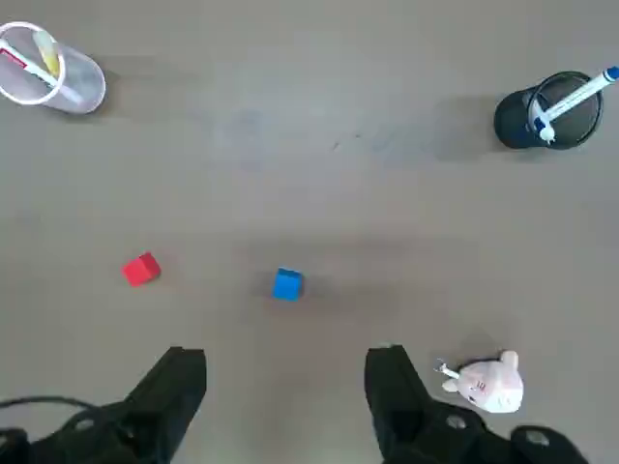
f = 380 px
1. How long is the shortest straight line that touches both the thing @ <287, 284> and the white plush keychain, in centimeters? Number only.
25.0
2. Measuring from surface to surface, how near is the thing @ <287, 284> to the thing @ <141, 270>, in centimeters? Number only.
17.0
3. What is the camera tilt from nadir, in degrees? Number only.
10
